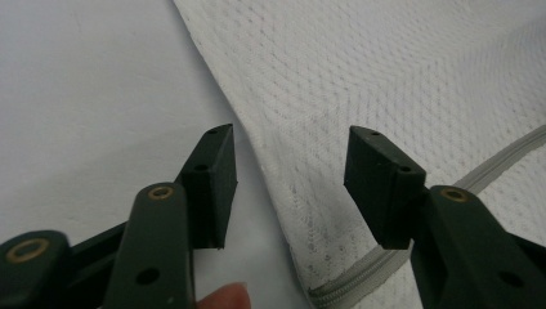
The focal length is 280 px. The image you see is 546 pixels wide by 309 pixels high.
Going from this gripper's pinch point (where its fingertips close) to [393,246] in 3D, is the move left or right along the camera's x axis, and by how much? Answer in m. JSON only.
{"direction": "right", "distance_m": 0.024}

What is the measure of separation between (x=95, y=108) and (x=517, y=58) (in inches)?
10.62

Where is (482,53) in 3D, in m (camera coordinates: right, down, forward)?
(0.144, -0.070, 0.190)

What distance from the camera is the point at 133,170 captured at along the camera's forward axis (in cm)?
10.2

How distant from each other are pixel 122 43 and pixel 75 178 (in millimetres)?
58

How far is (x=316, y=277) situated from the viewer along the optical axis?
109mm

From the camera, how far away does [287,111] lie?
129 millimetres

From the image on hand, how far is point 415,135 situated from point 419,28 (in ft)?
0.26

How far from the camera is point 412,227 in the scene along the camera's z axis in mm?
77

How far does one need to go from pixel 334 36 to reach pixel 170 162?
0.11 meters

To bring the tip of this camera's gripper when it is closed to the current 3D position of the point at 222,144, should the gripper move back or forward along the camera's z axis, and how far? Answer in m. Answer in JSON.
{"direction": "back", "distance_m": 0.027}

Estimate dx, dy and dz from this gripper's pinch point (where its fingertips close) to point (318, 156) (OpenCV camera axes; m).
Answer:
(0.011, -0.001, 0.016)

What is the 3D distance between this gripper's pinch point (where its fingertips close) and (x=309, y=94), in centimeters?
4.0

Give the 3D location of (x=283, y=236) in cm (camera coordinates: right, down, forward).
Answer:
(0.4, 3.3, 11.2)

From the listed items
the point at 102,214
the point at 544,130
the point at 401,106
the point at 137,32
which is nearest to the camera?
the point at 102,214

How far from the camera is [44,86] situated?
0.10 m

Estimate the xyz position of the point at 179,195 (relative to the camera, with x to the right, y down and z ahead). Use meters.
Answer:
(-0.023, 0.010, 0.069)

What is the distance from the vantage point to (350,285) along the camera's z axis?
0.11 metres

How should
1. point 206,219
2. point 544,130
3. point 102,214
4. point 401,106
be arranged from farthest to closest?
point 544,130 > point 401,106 > point 102,214 > point 206,219

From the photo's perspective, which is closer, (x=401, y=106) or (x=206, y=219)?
(x=206, y=219)

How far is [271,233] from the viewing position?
0.363 feet

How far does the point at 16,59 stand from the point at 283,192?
0.362 ft

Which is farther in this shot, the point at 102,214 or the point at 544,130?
the point at 544,130

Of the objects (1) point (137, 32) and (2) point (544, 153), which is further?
(2) point (544, 153)

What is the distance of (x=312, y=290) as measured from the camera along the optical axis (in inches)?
4.24

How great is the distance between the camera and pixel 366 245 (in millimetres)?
117
